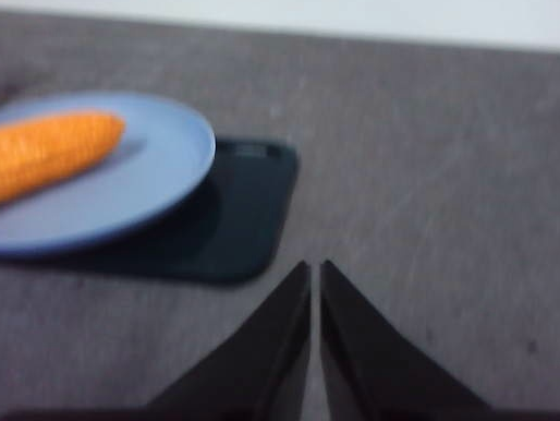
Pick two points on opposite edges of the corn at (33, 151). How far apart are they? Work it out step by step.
Real size ~ 4.7 cm
Opposite edges: (23, 121), (46, 186)
Apparent size = sqrt((46 - 23)**2 + (186 - 121)**2) = 69 px
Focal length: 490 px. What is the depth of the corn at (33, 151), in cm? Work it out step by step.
Depth = focal length * real size / apparent size = 490 * 4.7 / 69 = 33.4 cm
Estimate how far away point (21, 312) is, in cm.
26.4
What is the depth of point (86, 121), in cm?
35.6
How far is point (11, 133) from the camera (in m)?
0.328
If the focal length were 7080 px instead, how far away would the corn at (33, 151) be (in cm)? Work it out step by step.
Depth = focal length * real size / apparent size = 7080 * 4.7 / 69 = 482.3 cm
